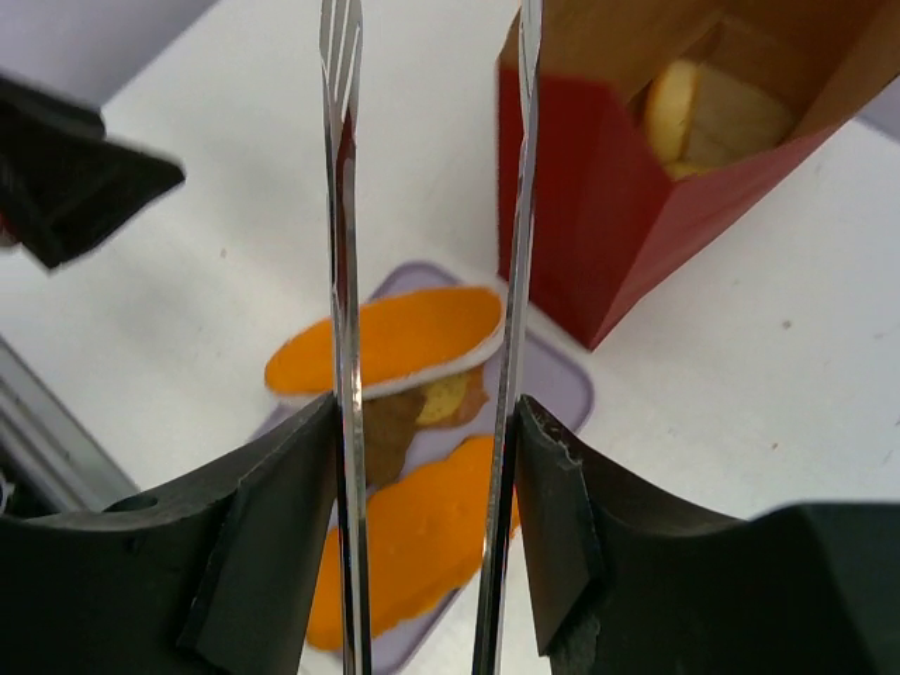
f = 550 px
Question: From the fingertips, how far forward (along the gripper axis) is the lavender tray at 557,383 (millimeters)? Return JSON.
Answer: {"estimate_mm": 196}

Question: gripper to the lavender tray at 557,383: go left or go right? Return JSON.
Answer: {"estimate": "right"}

